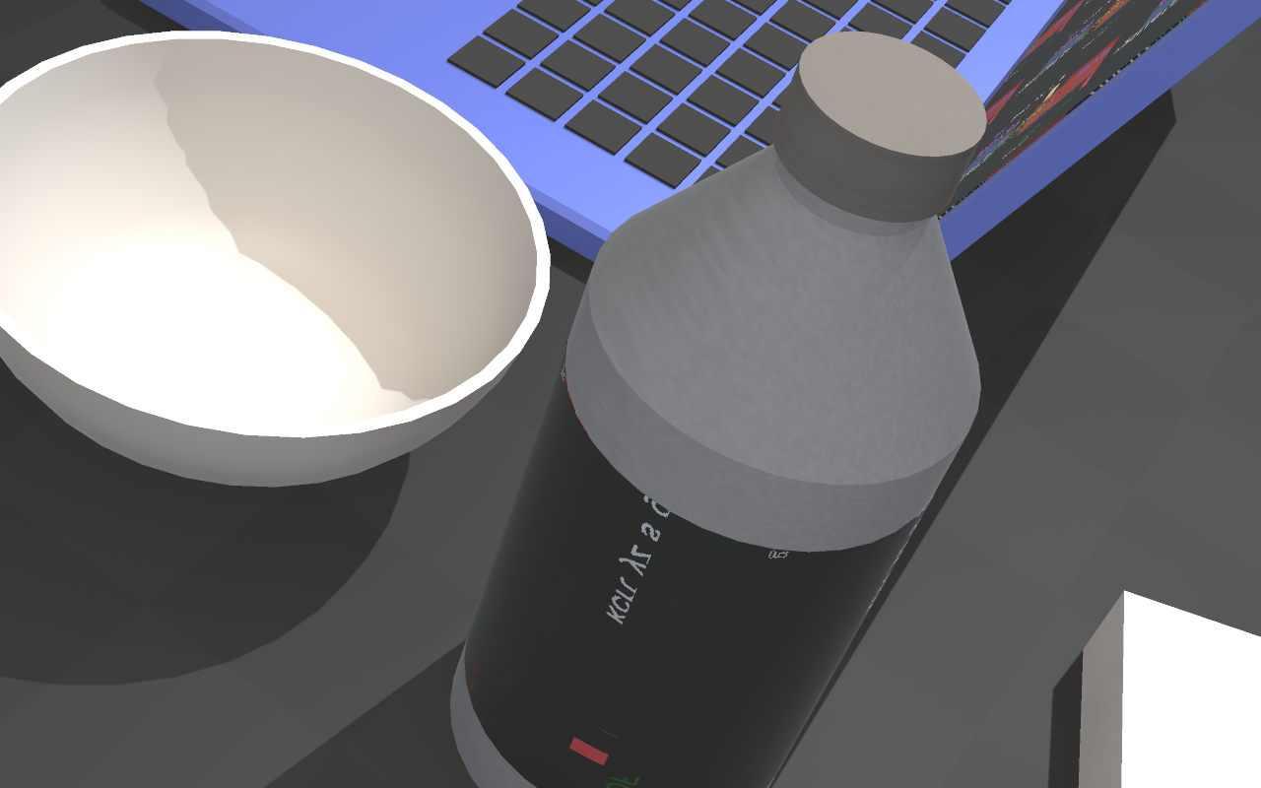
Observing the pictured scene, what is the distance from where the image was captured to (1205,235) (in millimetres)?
596

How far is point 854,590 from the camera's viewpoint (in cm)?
33.5

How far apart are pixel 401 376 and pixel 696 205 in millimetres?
153

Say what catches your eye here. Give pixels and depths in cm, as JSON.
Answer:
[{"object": "bowl", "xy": [255, 255], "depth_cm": 47.2}]

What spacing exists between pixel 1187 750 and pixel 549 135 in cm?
22.9

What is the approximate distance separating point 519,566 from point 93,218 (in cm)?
15.9

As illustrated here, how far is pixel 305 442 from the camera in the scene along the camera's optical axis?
0.38m

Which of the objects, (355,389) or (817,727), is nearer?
(817,727)

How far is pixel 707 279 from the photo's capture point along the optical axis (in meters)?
0.31

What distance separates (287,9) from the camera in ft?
1.75

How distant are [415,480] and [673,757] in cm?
11.1

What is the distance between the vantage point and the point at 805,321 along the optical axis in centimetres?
30.1

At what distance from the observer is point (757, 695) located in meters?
0.35

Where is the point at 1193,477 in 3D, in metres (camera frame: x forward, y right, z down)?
(0.515, 0.148, 0.022)

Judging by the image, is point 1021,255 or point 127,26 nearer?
point 127,26

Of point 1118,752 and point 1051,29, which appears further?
point 1051,29

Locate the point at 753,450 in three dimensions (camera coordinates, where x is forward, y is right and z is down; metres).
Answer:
(0.305, 0.019, 0.009)

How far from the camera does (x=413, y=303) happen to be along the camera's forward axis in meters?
0.46
